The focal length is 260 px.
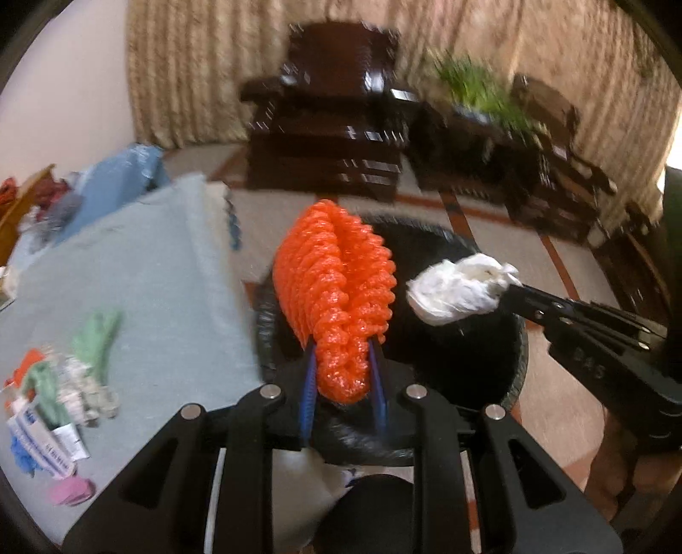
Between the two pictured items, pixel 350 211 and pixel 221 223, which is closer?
pixel 221 223

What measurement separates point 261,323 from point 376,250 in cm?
16.7

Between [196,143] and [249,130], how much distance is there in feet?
3.935

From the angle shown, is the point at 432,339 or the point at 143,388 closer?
the point at 143,388

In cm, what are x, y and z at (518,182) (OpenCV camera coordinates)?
(113.6, -62.7, 133.2)

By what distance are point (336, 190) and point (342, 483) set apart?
1.333m

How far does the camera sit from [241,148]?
174.5 centimetres

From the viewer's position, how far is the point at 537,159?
3.638 feet

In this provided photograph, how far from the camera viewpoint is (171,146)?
1777 mm

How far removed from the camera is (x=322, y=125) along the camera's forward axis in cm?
115.8

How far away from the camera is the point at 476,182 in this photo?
4.711ft

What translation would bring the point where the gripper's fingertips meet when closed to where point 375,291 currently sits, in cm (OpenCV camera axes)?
(1.5, -2.9, -1.2)

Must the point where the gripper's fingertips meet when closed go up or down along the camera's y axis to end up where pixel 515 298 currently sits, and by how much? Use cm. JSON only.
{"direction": "up", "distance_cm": 2.3}

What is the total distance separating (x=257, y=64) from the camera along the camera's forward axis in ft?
4.513

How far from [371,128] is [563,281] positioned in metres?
1.376

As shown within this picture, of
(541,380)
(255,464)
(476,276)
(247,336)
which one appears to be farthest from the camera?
(541,380)

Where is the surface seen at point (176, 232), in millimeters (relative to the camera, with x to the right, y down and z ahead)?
(-266, -76, 351)

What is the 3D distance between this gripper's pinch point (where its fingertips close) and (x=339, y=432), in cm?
11.4

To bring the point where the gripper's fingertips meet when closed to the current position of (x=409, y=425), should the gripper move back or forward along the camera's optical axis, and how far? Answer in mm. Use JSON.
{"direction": "back", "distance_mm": 64}

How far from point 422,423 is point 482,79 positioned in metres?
1.732

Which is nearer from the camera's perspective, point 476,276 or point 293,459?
point 476,276

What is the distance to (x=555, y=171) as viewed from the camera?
1.098m

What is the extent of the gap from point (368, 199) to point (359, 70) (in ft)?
2.946

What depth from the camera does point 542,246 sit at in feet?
4.241

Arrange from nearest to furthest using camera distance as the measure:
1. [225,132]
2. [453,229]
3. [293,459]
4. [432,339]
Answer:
[293,459] → [432,339] → [453,229] → [225,132]

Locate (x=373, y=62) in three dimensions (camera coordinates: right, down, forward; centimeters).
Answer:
(18.7, -135.9, 121.9)

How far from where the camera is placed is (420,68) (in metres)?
1.287
